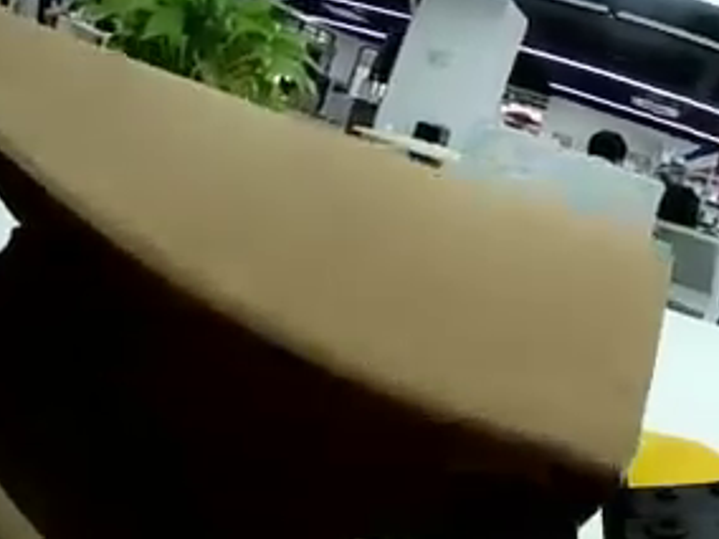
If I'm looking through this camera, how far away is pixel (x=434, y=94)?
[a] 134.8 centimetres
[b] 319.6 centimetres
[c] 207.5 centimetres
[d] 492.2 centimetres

[d] 492.2 centimetres

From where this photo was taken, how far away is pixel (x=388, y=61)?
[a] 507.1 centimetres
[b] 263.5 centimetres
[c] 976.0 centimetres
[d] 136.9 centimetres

[a] 507.1 centimetres

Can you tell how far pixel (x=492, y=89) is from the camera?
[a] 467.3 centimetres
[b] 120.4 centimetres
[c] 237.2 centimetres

[a] 467.3 centimetres

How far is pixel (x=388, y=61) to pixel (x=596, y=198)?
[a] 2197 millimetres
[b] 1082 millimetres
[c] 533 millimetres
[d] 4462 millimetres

[d] 4462 millimetres

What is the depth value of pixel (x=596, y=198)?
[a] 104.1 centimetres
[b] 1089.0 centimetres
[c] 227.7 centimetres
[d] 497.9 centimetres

[a] 104.1 centimetres

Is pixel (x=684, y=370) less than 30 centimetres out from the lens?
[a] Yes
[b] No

[b] No

